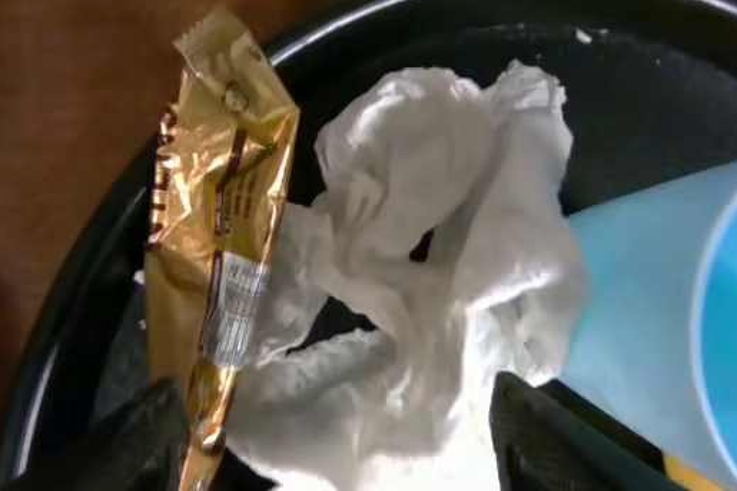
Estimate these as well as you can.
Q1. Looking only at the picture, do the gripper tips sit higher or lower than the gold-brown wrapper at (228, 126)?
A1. lower

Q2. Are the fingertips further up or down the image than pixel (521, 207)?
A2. down

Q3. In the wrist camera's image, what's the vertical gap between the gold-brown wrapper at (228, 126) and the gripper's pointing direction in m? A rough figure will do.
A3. 0.04 up

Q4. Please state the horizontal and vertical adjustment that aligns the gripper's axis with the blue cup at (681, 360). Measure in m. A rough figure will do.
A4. 0.06 to the right, 0.02 up

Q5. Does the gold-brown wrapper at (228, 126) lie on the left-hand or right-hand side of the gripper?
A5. left

